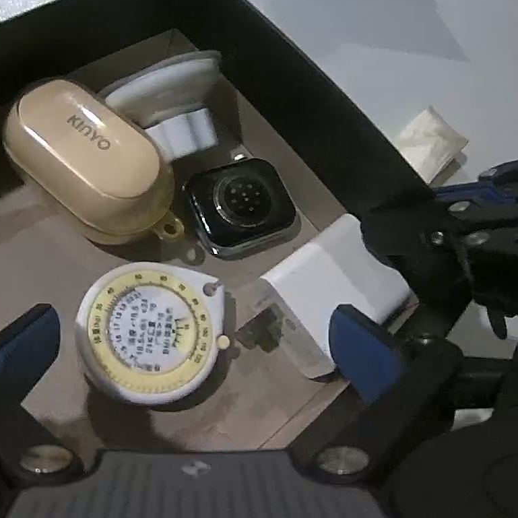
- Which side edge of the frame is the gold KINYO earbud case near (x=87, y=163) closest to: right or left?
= left
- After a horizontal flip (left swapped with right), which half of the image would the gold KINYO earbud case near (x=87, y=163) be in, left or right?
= right
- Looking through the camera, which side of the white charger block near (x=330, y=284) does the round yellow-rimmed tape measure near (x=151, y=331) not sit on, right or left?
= right
